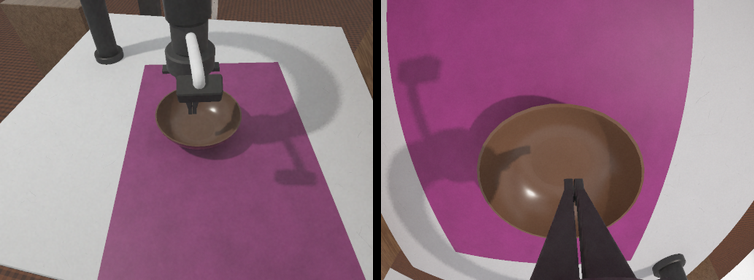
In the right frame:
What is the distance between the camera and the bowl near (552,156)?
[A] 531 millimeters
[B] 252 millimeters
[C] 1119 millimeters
[B]
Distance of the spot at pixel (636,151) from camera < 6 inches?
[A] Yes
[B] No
[B]
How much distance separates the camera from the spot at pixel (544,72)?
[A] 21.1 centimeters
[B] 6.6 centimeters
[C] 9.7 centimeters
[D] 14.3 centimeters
[A]
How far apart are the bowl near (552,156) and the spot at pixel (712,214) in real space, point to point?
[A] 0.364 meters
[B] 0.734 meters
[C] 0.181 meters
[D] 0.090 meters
[A]
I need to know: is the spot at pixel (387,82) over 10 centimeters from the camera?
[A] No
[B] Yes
[B]
